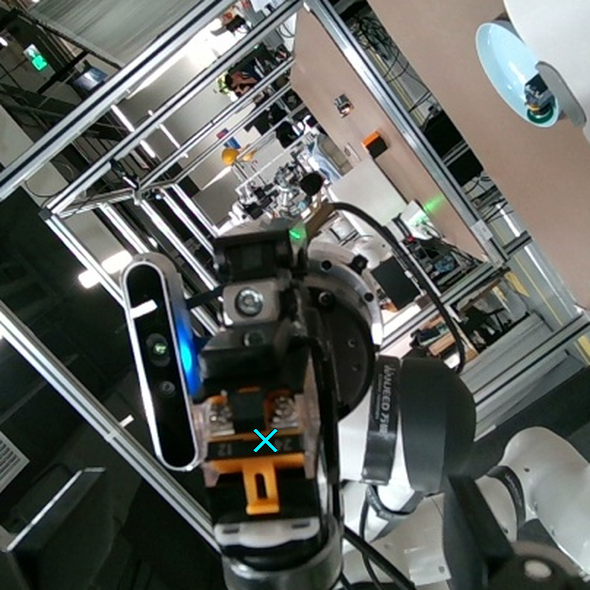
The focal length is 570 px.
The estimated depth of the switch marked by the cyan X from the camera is 18 cm.
